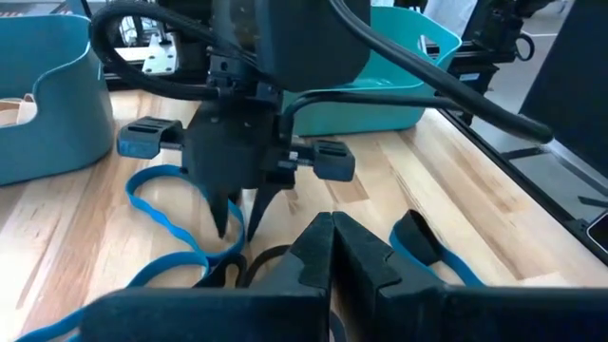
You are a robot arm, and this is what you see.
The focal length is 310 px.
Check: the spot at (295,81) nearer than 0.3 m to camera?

yes

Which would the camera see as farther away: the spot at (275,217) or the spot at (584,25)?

the spot at (584,25)

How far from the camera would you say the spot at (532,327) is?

0.037 m

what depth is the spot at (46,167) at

0.321 m

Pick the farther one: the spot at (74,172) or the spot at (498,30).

the spot at (498,30)

